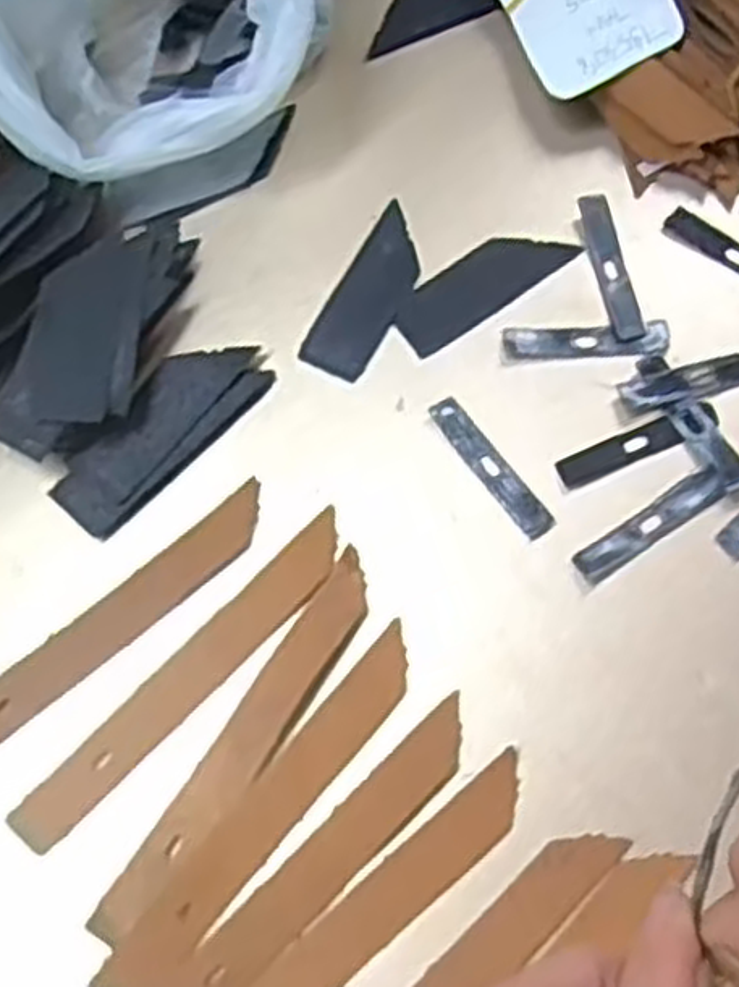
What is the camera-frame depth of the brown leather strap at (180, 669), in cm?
33.1
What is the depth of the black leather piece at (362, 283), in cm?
37.1
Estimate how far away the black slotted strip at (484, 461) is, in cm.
34.8
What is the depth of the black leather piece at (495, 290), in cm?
37.2
